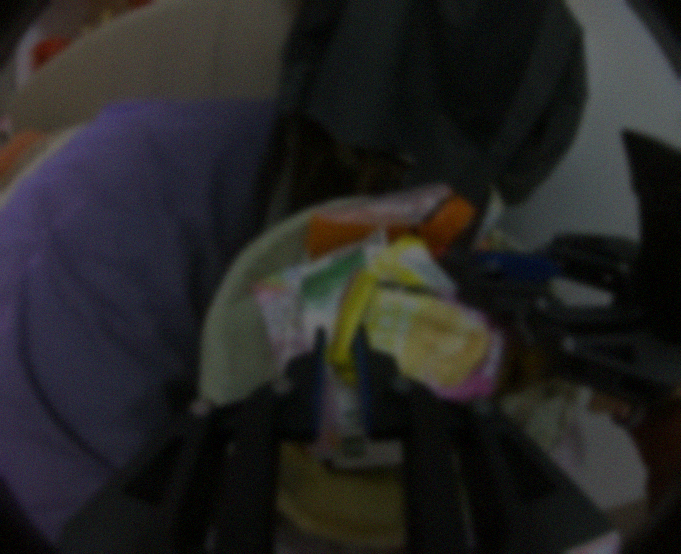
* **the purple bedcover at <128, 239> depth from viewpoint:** 0.174 m
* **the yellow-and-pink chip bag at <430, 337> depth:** 0.125 m
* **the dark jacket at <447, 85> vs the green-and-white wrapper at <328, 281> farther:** the dark jacket
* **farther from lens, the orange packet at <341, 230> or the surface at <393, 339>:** the orange packet at <341, 230>
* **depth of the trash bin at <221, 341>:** 0.128 m
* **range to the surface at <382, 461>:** 0.114 m
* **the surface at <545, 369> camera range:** 0.109 m
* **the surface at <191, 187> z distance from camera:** 0.224 m
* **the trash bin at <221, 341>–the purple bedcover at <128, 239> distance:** 0.147 m
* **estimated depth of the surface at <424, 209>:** 0.156 m
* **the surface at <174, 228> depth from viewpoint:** 0.190 m
